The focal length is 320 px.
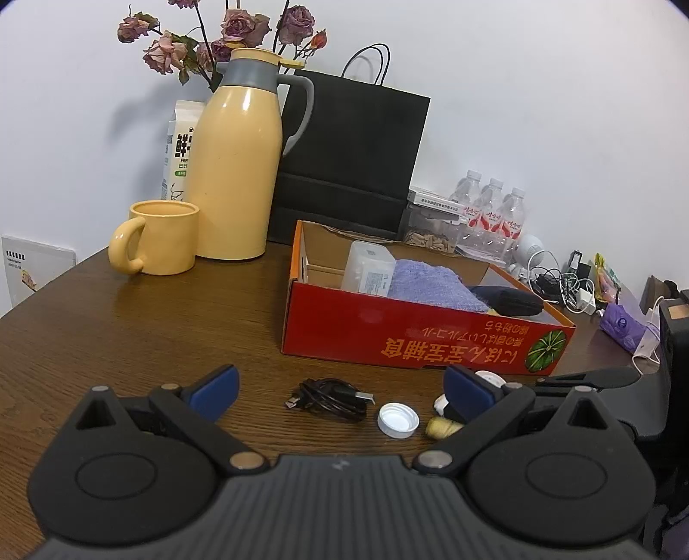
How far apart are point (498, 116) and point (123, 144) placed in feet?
2.934

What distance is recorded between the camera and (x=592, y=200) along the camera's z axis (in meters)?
0.699

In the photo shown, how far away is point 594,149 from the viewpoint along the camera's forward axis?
639 mm

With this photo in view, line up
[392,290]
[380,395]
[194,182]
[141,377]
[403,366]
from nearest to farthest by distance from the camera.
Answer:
[141,377], [380,395], [403,366], [392,290], [194,182]

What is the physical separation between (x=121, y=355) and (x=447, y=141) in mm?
707

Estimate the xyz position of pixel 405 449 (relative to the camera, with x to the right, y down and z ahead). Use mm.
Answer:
(44, 113, 203)

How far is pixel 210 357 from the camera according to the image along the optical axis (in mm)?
249

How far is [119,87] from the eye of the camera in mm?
525

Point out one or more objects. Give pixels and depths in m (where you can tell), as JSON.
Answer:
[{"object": "yellow mug", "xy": [159, 244], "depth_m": 0.339}, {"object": "yellow jug", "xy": [237, 172], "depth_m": 0.401}, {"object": "red cardboard box", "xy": [409, 340], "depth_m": 0.281}, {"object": "white bottle cap", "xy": [397, 419], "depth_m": 0.218}, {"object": "coiled black cable", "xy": [328, 398]}, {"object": "black paper bag", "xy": [353, 163], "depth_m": 0.548}]

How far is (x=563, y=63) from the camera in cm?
54.4

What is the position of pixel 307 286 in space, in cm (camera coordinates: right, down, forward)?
(-2.7, -0.1, 24.9)

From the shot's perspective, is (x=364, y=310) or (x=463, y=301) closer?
(x=364, y=310)

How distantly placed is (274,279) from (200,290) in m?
0.107

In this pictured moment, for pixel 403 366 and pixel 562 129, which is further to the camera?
pixel 562 129

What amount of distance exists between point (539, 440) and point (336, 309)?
0.208 metres

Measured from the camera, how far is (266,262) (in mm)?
477

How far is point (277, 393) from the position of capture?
23.1 cm

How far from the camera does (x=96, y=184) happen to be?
61.2 centimetres
